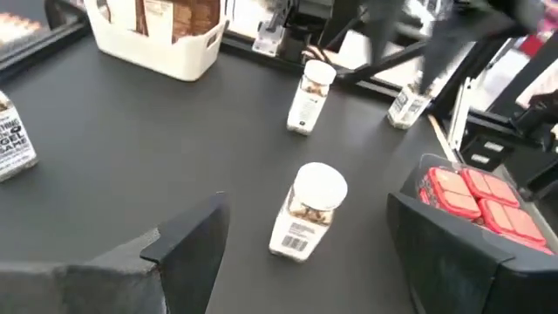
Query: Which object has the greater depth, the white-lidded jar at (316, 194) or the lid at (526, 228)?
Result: the lid
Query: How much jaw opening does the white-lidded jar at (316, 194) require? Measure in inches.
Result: approx. 1.8 inches
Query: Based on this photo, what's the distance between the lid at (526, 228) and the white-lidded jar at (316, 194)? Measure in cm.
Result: approx. 25.7 centimeters
